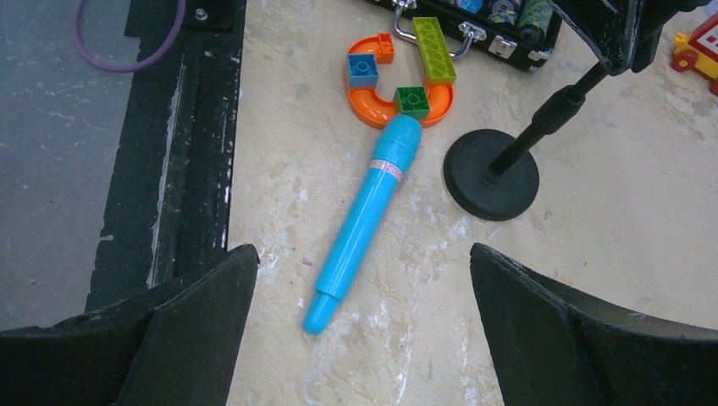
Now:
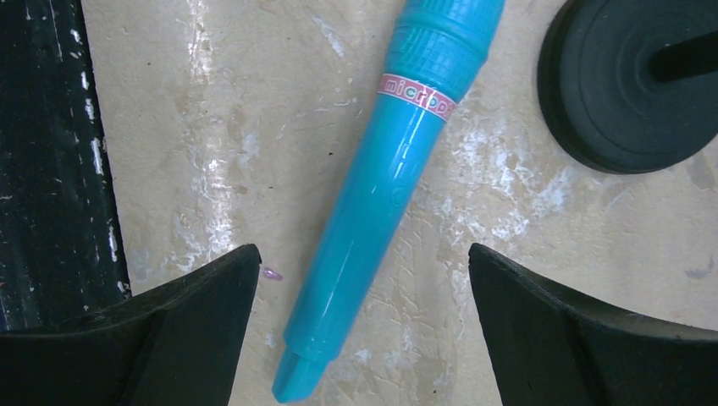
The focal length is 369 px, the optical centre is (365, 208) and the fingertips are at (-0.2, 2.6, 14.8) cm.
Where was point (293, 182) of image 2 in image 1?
[322, 214]
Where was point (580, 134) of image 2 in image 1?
[465, 195]
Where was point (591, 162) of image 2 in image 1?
[475, 211]
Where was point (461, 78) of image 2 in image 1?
[404, 162]
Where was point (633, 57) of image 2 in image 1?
[483, 163]
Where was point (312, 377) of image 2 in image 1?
[329, 307]
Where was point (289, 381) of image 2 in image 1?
[315, 311]
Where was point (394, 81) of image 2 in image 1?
[375, 162]
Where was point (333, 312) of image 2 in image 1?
[343, 265]
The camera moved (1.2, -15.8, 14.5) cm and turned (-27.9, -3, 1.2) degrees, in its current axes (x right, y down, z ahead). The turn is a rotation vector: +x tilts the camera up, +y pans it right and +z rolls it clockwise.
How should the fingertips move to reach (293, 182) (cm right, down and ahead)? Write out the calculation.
In image 1: (322, 214)
Lens distortion: small
Without the rotation = (322, 214) rotated by (27.9, 3, -1.2) degrees = (336, 22)
Shift in y = 22 - 182 = -160 px
Pixels from centre = 22 - 208 = -186 px
Depth = (focal length * move down - pixels from centre * move ahead) / shift = (369 * (-15.8) - (-186) * 14.5) / (-160) = (-5830.2 - (-2697)) / (-160) = -3133.2 / (-160) = 19.6 cm
Right of the camera = (x - centre x) * depth / focal length = (293 - 365) * 19.6 / 369 = -3.8 cm
Down from the camera = (y - centre y) * depth / focal length = (182 - 208) * 19.6 / 369 = -1.4 cm
Offset = (right, down, depth) - fingertips = (-3.8, -1.4, 19.6) - (-0.2, 2.6, 14.8) = (-3.6, -4.0, 4.8) cm
Is that point where the fingertips would close? no
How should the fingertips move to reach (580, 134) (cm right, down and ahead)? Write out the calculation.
In image 1: (465, 195)
Lens distortion: small
Without the rotation = (465, 195) rotated by (27.9, 3, -1.2) degrees = (501, -9)
Shift in y = -9 - 134 = -143 px
Pixels from centre = -9 - 208 = -217 px
Depth = (focal length * move down - pixels from centre * move ahead) / shift = (369 * (-15.8) - (-217) * 14.5) / (-143) = (-5830.2 - (-3146.5)) / (-143) = -2683.7 / (-143) = 18.8 cm
Right of the camera = (x - centre x) * depth / focal length = (580 - 365) * 18.8 / 369 = 11.0 cm
Down from the camera = (y - centre y) * depth / focal length = (134 - 208) * 18.8 / 369 = -3.8 cm
Offset = (right, down, depth) - fingertips = (11.0, -3.8, 18.8) - (-0.2, 2.6, 14.8) = (11.2, -6.4, 4.0) cm
Is that point where the fingertips would close? no
